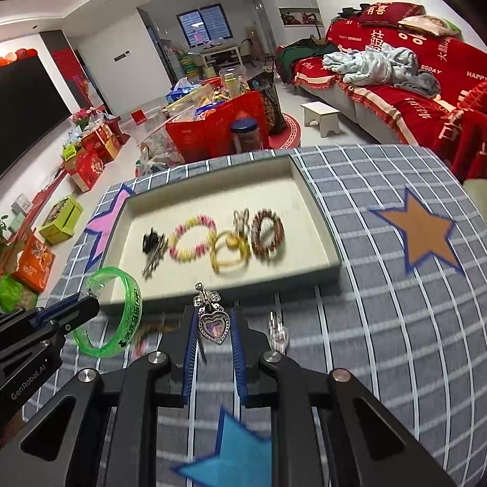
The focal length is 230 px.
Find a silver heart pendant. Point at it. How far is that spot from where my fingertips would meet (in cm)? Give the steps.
Where the fingertips would meet: pixel (214, 319), depth ≈ 12.9 cm
Silver heart pendant: pixel (215, 325), depth ≈ 12.6 cm
Ahead = object depth - fingertip depth = 12.6 - 12.9 = -0.3 cm
Right of the fingertips ≈ 0.1 cm
Down from the fingertips ≈ 0.3 cm
Total distance = √(ahead² + right² + down²) = √((-0.3)² + 0.1² + 0.3²) = 0.4 cm
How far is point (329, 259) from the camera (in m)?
0.229
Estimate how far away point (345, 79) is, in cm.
92.4
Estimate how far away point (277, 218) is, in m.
0.274
